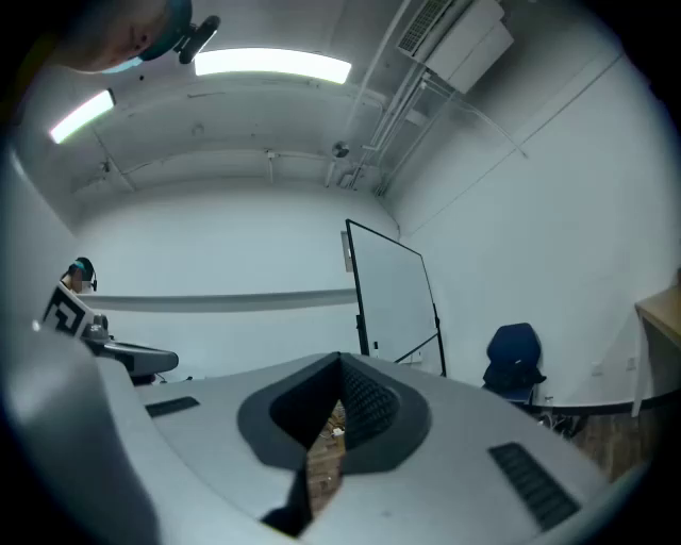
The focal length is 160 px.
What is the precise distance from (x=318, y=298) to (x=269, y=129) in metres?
2.12

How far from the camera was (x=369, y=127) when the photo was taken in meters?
1.64

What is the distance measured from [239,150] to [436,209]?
249.0 cm

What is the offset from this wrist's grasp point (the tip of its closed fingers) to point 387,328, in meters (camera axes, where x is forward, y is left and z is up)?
(0.799, -0.279, -0.287)

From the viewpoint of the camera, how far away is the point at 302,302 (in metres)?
1.70

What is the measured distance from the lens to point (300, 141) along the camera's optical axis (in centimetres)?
168.8

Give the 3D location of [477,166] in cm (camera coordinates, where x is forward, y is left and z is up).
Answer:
(117.1, -137.3, 106.4)

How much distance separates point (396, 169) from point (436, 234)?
122.5cm

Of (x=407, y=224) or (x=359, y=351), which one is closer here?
(x=359, y=351)

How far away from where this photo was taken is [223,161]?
1539mm

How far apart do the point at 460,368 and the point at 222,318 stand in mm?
2559

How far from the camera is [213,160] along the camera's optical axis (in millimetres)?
1467

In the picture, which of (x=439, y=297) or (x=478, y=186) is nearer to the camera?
(x=478, y=186)

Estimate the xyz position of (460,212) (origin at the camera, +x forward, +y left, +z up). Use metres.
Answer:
(1.447, -1.271, 0.633)

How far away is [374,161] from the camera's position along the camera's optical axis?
2071 millimetres

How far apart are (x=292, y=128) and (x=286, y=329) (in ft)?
7.62

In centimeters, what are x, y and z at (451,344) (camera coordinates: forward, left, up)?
(152.9, -124.6, -83.2)

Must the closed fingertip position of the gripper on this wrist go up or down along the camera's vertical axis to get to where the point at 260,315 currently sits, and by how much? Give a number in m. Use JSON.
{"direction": "down", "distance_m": 0.396}

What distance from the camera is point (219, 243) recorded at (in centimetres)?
148.0

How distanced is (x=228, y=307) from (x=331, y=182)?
2159 mm

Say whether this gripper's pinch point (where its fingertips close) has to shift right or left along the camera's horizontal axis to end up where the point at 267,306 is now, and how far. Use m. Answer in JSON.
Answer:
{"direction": "left", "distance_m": 0.759}

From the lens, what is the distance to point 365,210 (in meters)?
2.34

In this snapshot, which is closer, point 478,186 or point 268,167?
point 478,186

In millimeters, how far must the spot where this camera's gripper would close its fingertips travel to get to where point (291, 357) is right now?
1668

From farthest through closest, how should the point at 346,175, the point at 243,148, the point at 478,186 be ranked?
1. the point at 346,175
2. the point at 243,148
3. the point at 478,186

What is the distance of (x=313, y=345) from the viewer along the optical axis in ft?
5.21

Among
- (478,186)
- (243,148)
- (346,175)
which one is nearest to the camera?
(478,186)
